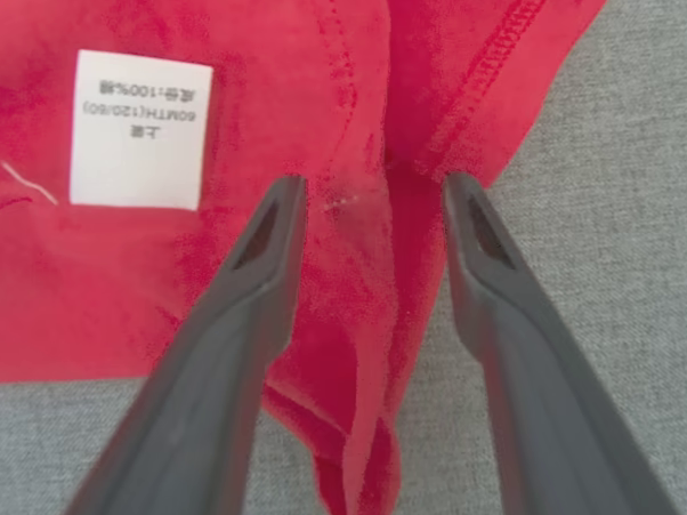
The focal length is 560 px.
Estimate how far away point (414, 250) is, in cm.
13.8
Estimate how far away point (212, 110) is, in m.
0.134
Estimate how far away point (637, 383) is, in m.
0.139
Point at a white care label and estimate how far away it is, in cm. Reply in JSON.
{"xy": [142, 96], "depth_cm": 12.7}
